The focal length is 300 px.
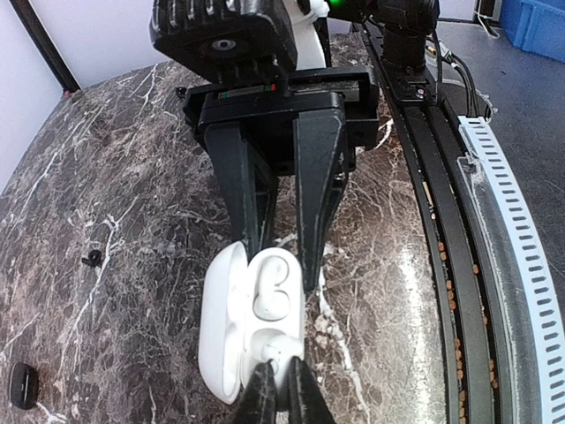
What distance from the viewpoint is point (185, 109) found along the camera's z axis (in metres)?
0.15

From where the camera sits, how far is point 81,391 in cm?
21.9

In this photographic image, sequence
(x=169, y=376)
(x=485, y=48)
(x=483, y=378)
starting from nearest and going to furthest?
(x=483, y=378) → (x=169, y=376) → (x=485, y=48)

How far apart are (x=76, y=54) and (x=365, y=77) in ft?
2.59

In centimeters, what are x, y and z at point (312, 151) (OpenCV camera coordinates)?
(1.6, -2.6, 12.6)

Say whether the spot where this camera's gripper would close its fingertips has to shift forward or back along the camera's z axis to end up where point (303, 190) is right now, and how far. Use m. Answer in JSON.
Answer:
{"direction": "forward", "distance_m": 0.034}

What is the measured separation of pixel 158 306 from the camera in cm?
26.0

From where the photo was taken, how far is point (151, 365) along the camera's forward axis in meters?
0.23

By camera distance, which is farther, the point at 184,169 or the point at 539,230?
the point at 184,169

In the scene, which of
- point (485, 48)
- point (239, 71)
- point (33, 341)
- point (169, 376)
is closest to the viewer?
point (239, 71)

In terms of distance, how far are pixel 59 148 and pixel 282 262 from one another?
0.54 meters

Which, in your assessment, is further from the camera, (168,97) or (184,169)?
(168,97)

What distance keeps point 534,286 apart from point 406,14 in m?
0.32

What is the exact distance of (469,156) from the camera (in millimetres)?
274

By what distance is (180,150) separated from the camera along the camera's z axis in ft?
1.22

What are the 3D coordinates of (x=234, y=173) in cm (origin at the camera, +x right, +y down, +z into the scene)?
(-1.8, -1.8, 13.5)

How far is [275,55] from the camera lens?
0.09 m

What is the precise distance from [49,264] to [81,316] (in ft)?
0.34

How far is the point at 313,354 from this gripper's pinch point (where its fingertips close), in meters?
0.14

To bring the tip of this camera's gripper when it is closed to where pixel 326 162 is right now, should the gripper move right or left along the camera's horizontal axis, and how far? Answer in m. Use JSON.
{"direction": "right", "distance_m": 0.019}

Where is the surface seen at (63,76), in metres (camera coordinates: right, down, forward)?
(-0.557, -0.359, 0.603)

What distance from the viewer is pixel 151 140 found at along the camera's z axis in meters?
0.40

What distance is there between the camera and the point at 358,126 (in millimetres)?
146

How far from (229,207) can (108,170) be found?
33.4cm

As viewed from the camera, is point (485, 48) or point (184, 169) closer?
point (184, 169)

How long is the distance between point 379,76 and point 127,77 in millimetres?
498

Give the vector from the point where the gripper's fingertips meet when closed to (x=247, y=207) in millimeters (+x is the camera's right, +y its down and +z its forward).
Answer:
(-15, -57, 41)
